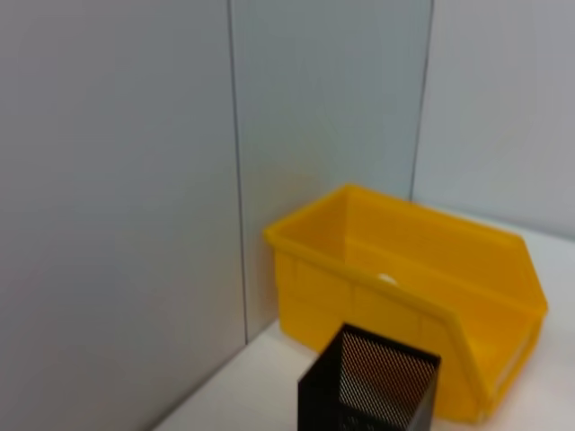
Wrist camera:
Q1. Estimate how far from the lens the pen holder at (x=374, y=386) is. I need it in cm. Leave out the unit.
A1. 40.5

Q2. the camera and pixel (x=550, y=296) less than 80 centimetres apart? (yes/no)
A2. yes

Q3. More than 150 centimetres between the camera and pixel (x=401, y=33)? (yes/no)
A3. no

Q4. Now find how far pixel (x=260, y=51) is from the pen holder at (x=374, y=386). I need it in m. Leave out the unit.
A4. 0.274

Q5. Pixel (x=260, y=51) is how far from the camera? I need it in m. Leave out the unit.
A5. 0.441

